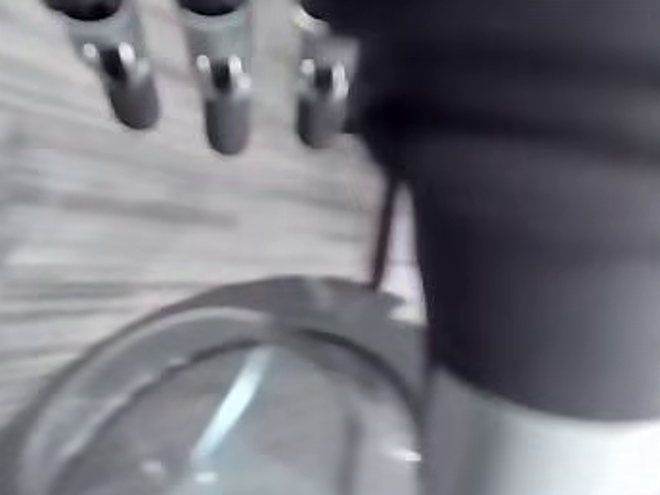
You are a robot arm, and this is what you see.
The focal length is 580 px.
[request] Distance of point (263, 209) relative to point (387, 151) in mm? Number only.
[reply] 1125
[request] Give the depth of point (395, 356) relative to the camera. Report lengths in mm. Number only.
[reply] 466
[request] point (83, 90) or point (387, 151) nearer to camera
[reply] point (387, 151)
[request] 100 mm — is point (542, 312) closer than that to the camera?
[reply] Yes.
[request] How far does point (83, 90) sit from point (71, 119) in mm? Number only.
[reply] 44
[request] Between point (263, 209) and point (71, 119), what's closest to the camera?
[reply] point (71, 119)
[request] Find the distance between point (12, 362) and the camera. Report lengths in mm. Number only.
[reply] 741
